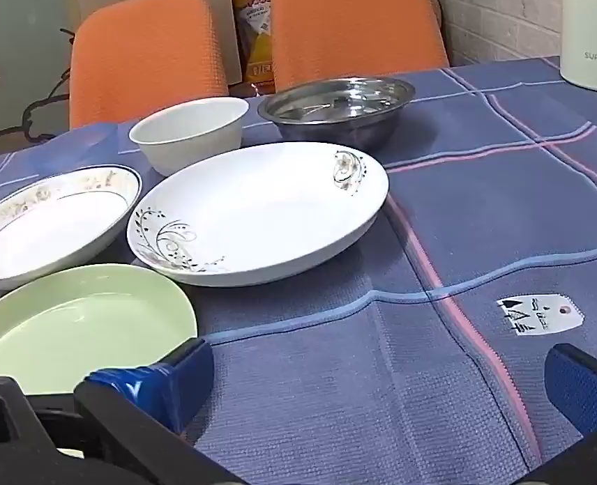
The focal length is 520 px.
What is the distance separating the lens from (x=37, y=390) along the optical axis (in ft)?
0.851

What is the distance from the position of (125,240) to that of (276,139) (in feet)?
0.630

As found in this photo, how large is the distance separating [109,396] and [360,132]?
0.372m

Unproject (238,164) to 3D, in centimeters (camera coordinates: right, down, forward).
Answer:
(-4.9, -6.2, 41.4)

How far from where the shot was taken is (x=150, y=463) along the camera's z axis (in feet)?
0.218

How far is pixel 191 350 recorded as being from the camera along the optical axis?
0.132 m

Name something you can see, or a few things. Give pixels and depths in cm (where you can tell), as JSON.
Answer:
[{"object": "gold-rimmed white plate", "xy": [47, 223], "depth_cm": 43.0}, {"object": "green plate", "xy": [57, 341], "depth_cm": 29.2}, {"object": "steel bowl", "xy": [337, 108]}, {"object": "flower-patterned white plate", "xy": [260, 212], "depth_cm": 38.4}, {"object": "white bowl", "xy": [189, 132]}]

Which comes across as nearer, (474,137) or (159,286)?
(159,286)

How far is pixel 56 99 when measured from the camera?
1.537 m

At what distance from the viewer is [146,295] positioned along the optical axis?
1.001 feet

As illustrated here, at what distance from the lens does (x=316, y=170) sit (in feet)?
1.310

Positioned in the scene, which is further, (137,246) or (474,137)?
(474,137)

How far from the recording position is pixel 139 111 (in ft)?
3.376

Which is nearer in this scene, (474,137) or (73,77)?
(474,137)

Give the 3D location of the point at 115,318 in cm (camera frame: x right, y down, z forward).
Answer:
(-11.3, 4.6, 30.3)

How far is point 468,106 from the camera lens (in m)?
0.511

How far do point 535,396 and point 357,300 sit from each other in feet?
0.371

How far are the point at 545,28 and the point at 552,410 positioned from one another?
2.787ft
